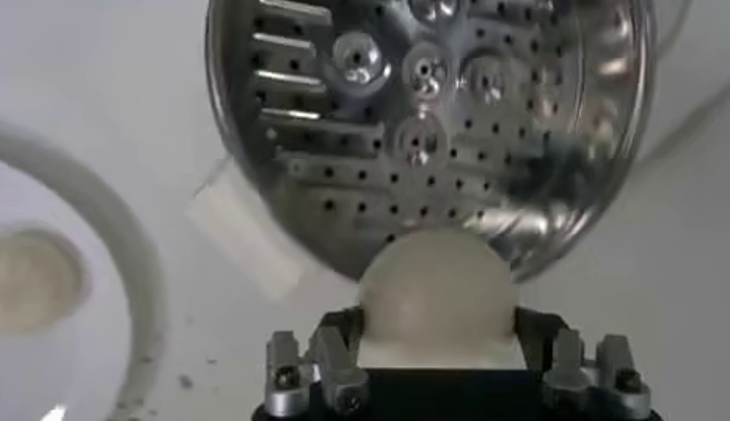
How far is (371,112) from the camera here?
37.2 cm

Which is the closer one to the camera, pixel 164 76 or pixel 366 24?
pixel 366 24

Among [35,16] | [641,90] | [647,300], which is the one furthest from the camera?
[647,300]

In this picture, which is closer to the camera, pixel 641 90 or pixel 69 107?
pixel 641 90

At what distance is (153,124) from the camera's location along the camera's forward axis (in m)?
0.46

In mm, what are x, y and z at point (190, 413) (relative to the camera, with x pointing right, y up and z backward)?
(-166, -196, -517)

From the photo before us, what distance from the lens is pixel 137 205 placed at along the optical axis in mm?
469

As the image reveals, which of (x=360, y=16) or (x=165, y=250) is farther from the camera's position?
(x=165, y=250)

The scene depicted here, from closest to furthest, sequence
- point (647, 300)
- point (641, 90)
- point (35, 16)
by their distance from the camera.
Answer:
point (641, 90)
point (35, 16)
point (647, 300)

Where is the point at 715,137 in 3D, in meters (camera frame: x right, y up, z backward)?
(0.458, 0.095, -0.625)

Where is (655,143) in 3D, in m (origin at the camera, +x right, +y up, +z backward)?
(0.377, 0.086, -0.629)

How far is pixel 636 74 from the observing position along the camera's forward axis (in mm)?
348

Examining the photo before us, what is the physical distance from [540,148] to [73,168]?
1.262ft

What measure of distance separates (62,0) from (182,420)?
0.38 metres

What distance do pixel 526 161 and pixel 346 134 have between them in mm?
143

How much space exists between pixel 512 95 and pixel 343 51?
0.443 feet

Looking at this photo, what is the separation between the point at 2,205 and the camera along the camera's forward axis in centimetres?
42.9

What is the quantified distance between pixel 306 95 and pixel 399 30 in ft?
0.27

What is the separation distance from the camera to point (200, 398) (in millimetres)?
518

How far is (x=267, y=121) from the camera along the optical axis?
352mm

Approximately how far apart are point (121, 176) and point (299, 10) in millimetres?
227

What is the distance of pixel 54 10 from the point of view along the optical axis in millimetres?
426

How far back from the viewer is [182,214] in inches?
18.93
